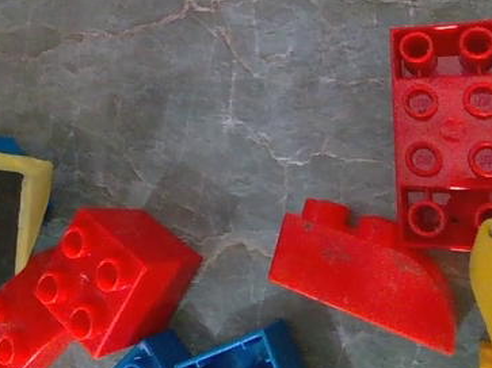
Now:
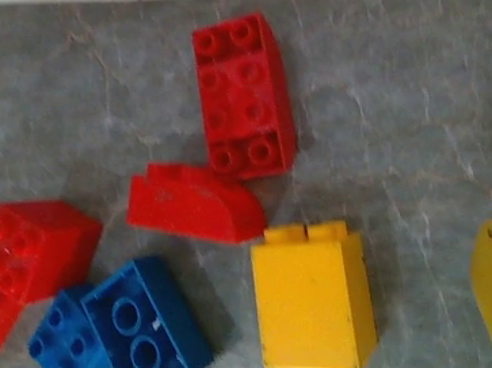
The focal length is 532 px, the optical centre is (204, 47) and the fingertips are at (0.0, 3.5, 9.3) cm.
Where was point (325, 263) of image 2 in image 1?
out of view
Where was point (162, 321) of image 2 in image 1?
out of view
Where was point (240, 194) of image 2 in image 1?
[436, 270]
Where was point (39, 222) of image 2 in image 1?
[131, 245]
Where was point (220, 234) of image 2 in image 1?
[423, 332]
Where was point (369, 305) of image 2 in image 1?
out of view
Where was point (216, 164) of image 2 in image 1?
[414, 222]
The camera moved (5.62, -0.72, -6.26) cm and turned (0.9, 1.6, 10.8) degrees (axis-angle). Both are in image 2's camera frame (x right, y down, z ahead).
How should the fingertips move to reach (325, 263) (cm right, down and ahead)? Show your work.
Same point in image 1: out of view, so can't triangulate
Depth by eye ≈ 17.0 cm
Right of the camera = (x - centre x) × depth / focal length = (325 - 204) × 17.0 / 532 = 3.9 cm
Down from the camera = (y - centre y) × depth / focal length = (263 - 47) × 17.0 / 532 = 6.9 cm
From the fingertips = (right, down, depth) - fingertips = (3.9, 6.9, 17.0) - (0.0, 3.5, 9.3) = (3.9, 3.4, 7.7) cm
Between the fingers? no
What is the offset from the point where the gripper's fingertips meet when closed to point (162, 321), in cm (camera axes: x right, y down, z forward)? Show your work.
Same point in image 1: out of view, so can't triangulate
Depth by eye ≈ 20.0 cm
Right of the camera ≈ -1.6 cm
Down from the camera ≈ 10.5 cm
From the fingertips = (right, down, depth) - fingertips = (-1.6, 10.5, 20.0) - (0.0, 3.5, 9.3) = (-1.6, 7.0, 10.7) cm
Between the fingers? no
